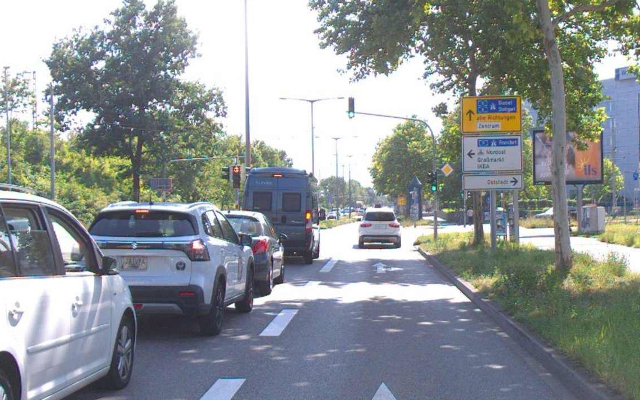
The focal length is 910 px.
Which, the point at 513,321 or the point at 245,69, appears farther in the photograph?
the point at 245,69

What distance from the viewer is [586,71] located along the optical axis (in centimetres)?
2901

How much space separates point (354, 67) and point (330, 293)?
16.1 metres

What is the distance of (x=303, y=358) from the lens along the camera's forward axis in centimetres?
950

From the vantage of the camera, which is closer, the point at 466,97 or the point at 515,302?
the point at 515,302

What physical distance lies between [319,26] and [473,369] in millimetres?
24068

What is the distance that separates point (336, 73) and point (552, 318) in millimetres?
21910

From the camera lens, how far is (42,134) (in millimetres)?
71701

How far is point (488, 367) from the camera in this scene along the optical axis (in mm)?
9025

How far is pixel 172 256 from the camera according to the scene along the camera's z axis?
10.7 metres

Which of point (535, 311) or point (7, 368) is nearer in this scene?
point (7, 368)

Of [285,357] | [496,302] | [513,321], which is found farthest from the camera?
[496,302]

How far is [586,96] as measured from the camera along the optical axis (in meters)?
28.3

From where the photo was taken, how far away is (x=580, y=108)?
28906 mm

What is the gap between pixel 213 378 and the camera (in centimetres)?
824

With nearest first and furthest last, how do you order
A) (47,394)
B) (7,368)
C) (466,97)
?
(7,368), (47,394), (466,97)

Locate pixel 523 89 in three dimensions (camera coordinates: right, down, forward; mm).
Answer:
(7286, -3775, 31992)

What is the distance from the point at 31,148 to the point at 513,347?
65.3 meters

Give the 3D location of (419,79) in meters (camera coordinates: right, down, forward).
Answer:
(3.45, -3.97, 31.34)

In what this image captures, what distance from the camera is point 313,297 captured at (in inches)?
642

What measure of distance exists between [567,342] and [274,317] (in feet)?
16.4

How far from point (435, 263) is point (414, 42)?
9.41 m

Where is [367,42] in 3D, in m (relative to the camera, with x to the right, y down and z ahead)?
(1.60, -5.03, 30.40)
